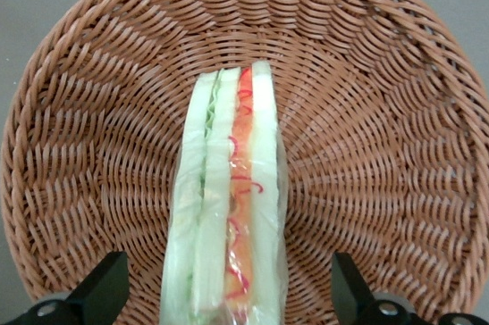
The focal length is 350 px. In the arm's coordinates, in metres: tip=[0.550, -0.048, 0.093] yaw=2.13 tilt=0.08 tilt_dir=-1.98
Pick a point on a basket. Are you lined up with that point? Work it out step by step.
Basket: at (389, 105)
Where the gripper would land: (232, 257)
Gap right in the picture ≈ 0.096 m
Gap up in the picture ≈ 0.071 m
Picture right, in the arm's axes = (cos(yaw), sin(yaw)) = (cos(2.13), sin(2.13)) = (-0.531, 0.848)
Picture up, in the arm's axes = (-sin(yaw), cos(yaw)) = (-0.848, -0.531)
Move = gap right * picture right + gap up * picture up = 0.096 * (-0.531, 0.848) + 0.071 * (-0.848, -0.531) = (-0.111, 0.044) m
Goal = tip + move = (0.550, -0.048) + (-0.111, 0.044) = (0.439, -0.004) m
Length of the move = sqrt((-0.111)^2 + 0.044^2) = 0.119 m
Lined up (within 0.02 m)? 0.119 >= 0.02, so no
